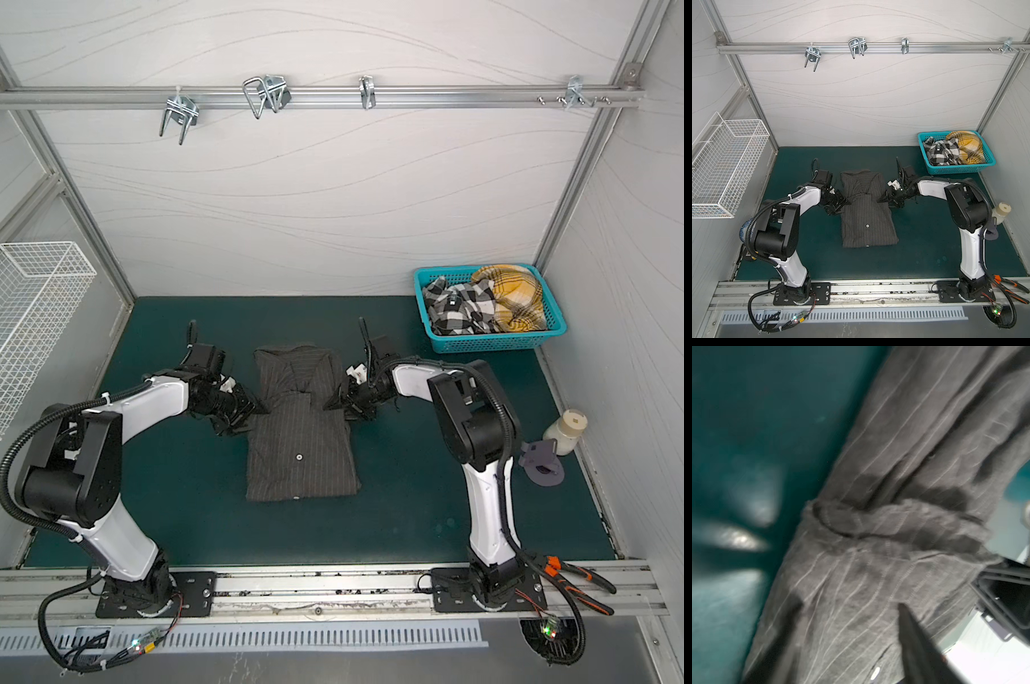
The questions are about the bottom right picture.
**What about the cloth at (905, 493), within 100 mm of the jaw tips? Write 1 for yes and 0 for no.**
1

